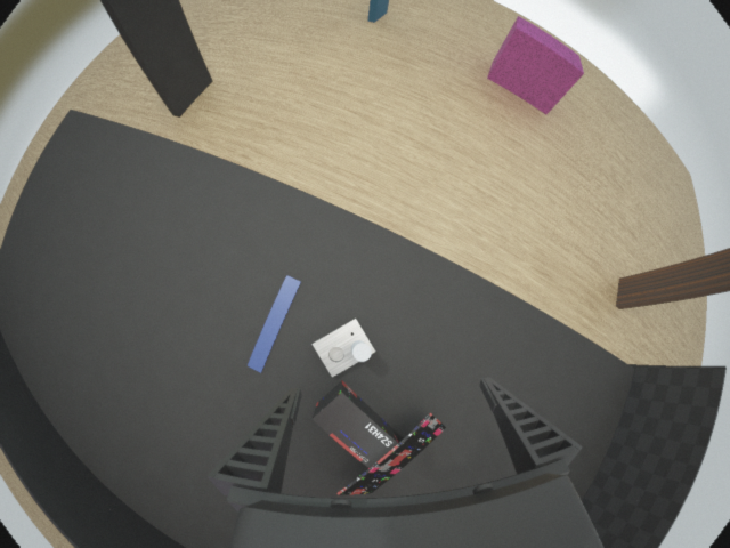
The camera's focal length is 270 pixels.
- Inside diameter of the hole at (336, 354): 0.02 m
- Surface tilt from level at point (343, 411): 0 deg
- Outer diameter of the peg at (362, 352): 0.02 m
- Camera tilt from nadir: 12 deg
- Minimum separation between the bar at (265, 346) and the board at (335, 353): 0.05 m
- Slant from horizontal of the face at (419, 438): 46 deg
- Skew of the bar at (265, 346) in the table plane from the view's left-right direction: 67 deg
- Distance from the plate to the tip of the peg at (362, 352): 0.06 m
